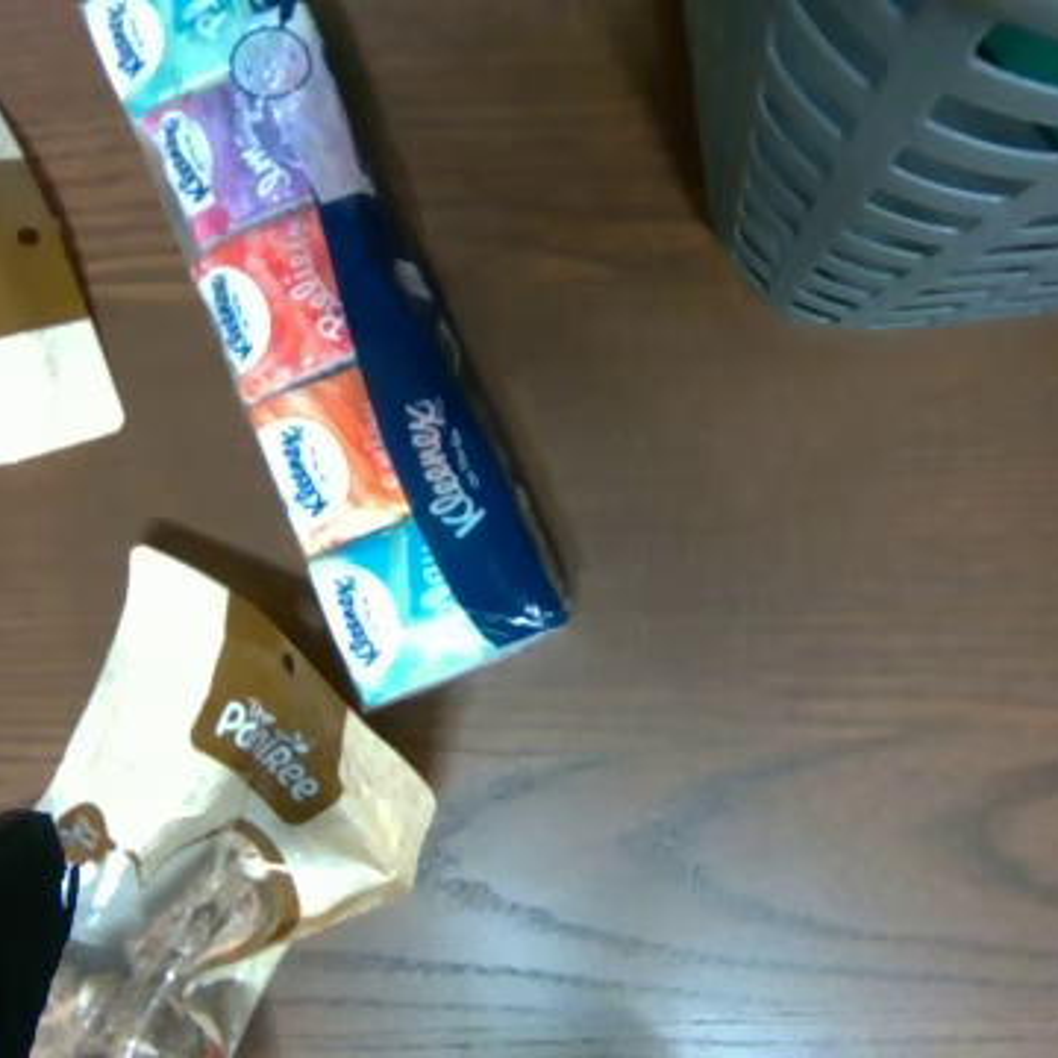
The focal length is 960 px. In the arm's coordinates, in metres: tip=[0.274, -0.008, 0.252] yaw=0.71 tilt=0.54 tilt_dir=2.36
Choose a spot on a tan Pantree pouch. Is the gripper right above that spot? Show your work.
Tan Pantree pouch: pixel (239, 809)
Spot straight below the gripper: (549, 677)
Gap right in the image ≈ -0.107 m
Gap up in the image ≈ -0.044 m
Image right, in the arm's axes = (cos(yaw), sin(yaw)) = (cos(0.71), sin(0.71)) = (0.758, 0.652)
Image up, in the arm's axes = (-sin(yaw), cos(yaw)) = (-0.652, 0.758)
Move = gap right * image right + gap up * image up = -0.107 * (0.758, 0.652) + (-0.044) * (-0.652, 0.758) = (-0.052, -0.103) m
Target = tip + move = (0.274, -0.008) + (-0.052, -0.103) = (0.222, -0.111) m
Distance to move = sqrt((-0.052)^2 + (-0.103)^2) = 0.115 m
Lined up (within 0.02 m)? 0.115 >= 0.02, so no
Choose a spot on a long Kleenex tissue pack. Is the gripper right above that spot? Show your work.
Long Kleenex tissue pack: pixel (389, 468)
Spot straight below the gripper: (549, 677)
Gap right in the image ≈ -0.051 m
Gap up in the image ≈ 0.070 m
Image right, in the arm's axes = (cos(yaw), sin(yaw)) = (cos(0.71), sin(0.71)) = (0.758, 0.652)
Image up, in the arm's axes = (-sin(yaw), cos(yaw)) = (-0.652, 0.758)
Move = gap right * image right + gap up * image up = -0.051 * (0.758, 0.652) + 0.070 * (-0.652, 0.758) = (-0.084, 0.020) m
Target = tip + move = (0.274, -0.008) + (-0.084, 0.020) = (0.190, 0.012) m
Distance to move = sqrt((-0.084)^2 + 0.020^2) = 0.086 m
Lined up (within 0.02 m)? 0.086 >= 0.02, so no
